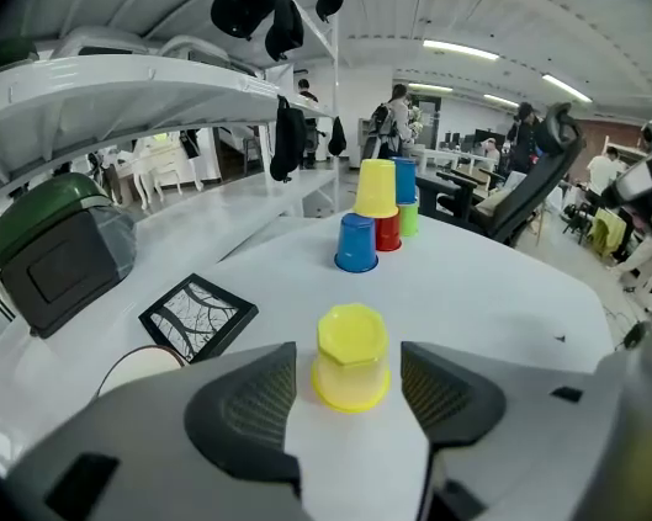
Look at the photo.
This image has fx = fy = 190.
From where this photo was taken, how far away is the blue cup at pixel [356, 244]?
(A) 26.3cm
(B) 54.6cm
(A) 26.3cm
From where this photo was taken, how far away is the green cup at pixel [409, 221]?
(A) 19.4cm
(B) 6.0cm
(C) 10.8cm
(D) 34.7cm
(D) 34.7cm
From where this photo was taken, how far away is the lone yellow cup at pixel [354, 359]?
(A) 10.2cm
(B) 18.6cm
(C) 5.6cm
(A) 10.2cm
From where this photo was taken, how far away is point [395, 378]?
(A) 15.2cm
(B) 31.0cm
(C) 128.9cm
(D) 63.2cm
(A) 15.2cm
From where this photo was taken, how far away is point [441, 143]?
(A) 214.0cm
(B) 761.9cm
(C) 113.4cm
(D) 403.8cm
(D) 403.8cm
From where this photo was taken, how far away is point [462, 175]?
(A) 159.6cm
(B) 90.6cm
(B) 90.6cm
